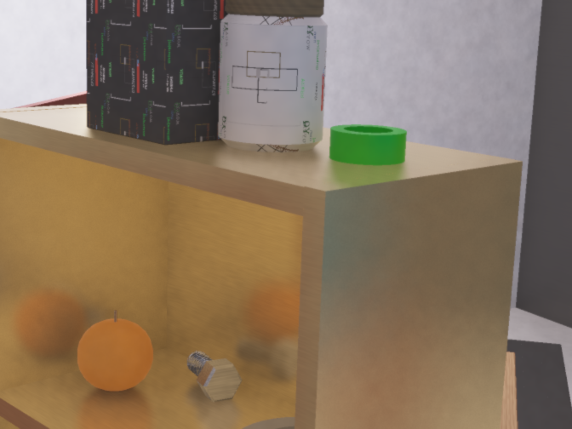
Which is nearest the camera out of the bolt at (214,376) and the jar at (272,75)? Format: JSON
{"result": "jar"}
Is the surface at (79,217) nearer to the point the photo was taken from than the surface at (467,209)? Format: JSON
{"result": false}
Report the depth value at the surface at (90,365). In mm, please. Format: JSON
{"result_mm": 861}
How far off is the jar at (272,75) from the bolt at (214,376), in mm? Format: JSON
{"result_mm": 304}
